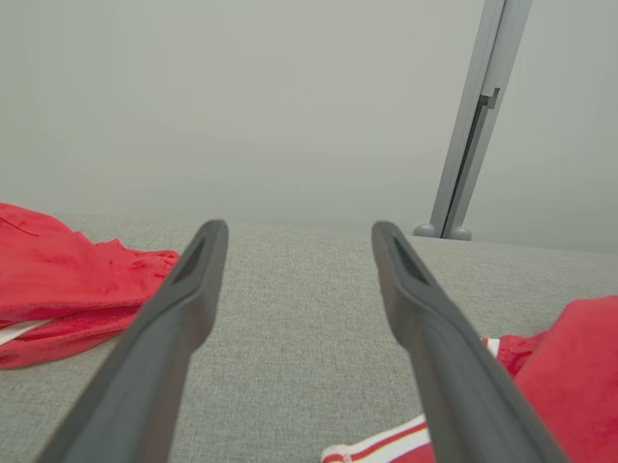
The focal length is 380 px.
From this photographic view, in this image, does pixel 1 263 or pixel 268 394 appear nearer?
pixel 268 394

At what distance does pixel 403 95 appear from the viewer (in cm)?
61.3

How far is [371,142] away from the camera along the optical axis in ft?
2.142

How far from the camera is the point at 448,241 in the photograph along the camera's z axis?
441 mm

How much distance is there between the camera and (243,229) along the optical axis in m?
0.419

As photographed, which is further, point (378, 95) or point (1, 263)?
point (378, 95)

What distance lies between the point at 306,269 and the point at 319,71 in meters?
0.385

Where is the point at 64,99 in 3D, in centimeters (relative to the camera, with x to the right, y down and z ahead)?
(-42.3, -22.8, 63.7)

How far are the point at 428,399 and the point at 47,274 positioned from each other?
0.908ft

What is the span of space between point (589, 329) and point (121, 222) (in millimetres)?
434

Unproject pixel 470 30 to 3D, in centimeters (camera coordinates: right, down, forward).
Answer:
(25.0, -31.0, 56.1)

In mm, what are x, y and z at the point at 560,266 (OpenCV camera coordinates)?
(264, 37, 396)

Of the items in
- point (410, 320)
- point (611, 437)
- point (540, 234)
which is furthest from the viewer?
point (540, 234)

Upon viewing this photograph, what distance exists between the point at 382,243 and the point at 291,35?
57.2cm

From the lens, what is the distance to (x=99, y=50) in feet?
1.955

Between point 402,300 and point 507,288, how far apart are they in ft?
1.009

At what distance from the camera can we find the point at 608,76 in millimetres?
580

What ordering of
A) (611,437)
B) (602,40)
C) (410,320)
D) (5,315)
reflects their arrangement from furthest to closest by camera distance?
(602,40) → (5,315) → (611,437) → (410,320)

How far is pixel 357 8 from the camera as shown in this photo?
55.3cm

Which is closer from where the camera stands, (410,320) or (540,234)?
(410,320)

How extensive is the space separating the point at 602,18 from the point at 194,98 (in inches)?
25.80

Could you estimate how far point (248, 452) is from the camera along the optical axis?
0.657 feet

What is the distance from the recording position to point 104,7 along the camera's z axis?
1.850 ft
